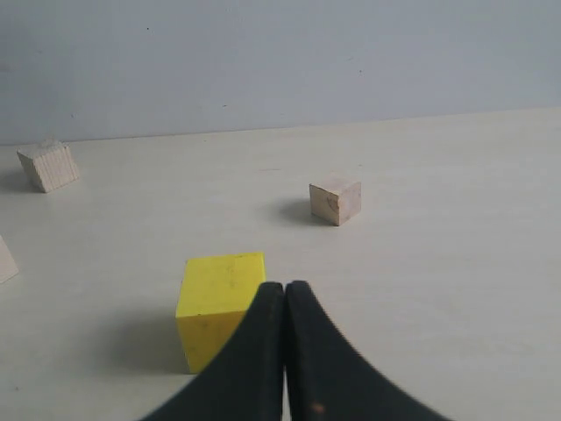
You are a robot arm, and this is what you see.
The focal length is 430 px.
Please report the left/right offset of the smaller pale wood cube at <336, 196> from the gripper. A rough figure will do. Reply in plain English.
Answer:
Roughly 6 cm right for the smaller pale wood cube at <336, 196>.
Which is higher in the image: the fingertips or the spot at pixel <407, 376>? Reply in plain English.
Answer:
In the image, the fingertips appear higher than the spot at pixel <407, 376>.
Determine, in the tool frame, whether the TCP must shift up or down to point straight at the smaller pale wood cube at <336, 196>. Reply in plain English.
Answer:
For pointing at the smaller pale wood cube at <336, 196>, the required vertical shift in the tool frame is down.
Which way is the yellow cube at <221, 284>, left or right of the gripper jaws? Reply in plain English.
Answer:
Left!
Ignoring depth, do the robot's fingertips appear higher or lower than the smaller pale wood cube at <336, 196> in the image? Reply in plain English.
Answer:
In the image, the robot's fingertips appear lower than the smaller pale wood cube at <336, 196>.
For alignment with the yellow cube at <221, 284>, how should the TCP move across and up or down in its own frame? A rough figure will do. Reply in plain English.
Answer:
To center the yellow cube at <221, 284> on the tool axis, the gripper moves 4 cm left and 10 cm down.
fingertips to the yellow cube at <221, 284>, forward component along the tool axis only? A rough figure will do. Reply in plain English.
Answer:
That'd be 17 cm.
